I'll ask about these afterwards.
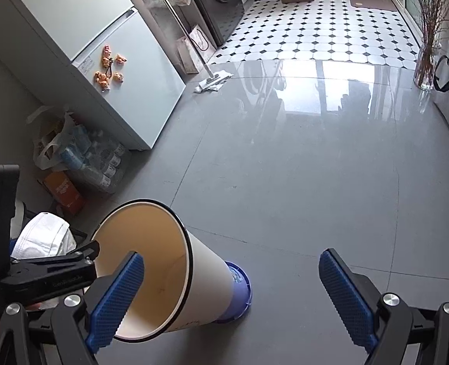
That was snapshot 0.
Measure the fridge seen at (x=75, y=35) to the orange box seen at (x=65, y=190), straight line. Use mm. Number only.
748
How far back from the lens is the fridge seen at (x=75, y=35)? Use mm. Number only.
620
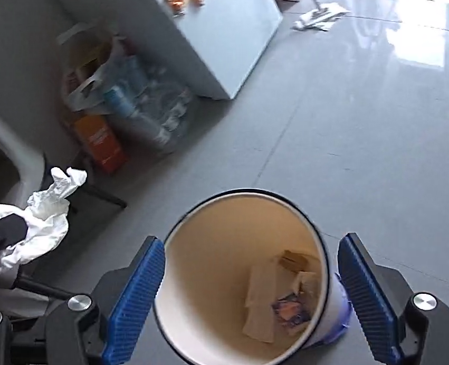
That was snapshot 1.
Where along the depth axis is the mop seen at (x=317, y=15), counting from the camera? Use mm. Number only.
1120
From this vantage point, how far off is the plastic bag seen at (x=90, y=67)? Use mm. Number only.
1009
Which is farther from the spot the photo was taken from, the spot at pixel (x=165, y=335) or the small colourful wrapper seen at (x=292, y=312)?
small colourful wrapper seen at (x=292, y=312)
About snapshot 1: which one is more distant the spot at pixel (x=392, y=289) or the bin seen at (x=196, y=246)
bin seen at (x=196, y=246)
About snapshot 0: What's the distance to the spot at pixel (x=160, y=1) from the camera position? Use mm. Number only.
954
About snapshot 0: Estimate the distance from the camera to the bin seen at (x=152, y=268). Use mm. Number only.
522
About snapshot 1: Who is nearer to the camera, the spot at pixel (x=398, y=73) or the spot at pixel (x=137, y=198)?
spot at pixel (x=398, y=73)
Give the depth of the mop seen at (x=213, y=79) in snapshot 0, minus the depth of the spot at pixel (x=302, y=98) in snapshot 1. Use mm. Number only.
233
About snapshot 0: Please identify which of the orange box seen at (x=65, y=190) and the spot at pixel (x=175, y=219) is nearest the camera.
spot at pixel (x=175, y=219)
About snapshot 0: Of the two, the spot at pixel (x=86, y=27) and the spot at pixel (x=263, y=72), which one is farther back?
spot at pixel (x=263, y=72)
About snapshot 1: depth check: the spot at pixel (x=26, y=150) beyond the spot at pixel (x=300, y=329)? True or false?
True
